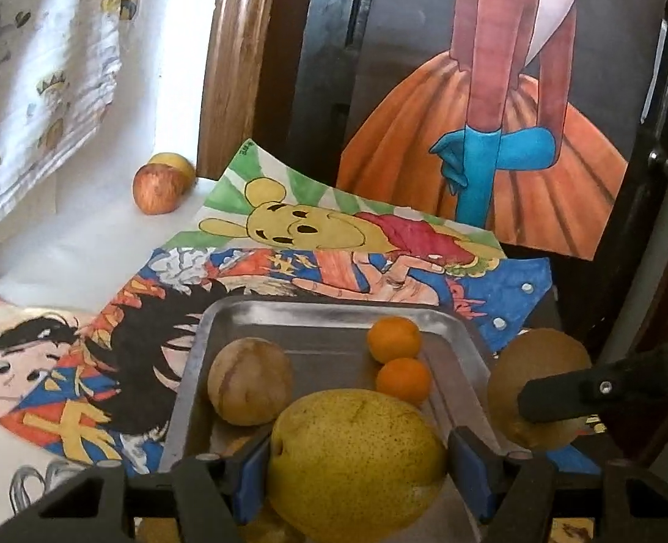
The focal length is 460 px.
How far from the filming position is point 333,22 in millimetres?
714

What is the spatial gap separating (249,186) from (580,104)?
661 millimetres

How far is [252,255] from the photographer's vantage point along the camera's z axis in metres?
0.41

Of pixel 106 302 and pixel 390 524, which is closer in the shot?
pixel 390 524

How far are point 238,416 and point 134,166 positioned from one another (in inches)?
17.67

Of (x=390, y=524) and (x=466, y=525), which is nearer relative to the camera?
(x=390, y=524)

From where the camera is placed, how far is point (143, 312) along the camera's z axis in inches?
12.87

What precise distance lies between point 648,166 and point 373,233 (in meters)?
0.72

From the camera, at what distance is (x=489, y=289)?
0.38 m

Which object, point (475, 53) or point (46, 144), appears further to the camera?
point (475, 53)

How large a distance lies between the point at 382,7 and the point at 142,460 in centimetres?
77.1

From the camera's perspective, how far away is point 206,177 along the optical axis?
0.62m

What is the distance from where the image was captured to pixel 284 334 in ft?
1.07

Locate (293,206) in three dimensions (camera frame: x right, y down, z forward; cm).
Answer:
(-5.2, -8.2, 57.4)

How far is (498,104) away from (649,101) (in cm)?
36.7

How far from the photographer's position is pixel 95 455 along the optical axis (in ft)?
0.64

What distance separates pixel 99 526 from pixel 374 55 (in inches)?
31.82

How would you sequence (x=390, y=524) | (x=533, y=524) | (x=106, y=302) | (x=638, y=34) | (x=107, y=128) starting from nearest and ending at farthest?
(x=533, y=524) → (x=390, y=524) → (x=106, y=302) → (x=107, y=128) → (x=638, y=34)

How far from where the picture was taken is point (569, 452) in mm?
242

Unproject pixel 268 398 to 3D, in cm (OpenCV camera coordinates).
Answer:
(-3.5, 6.6, 23.3)

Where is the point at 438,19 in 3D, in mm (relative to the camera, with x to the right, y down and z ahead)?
(176, -455, 709)

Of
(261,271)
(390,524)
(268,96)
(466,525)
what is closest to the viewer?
(390,524)

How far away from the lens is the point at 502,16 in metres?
0.70
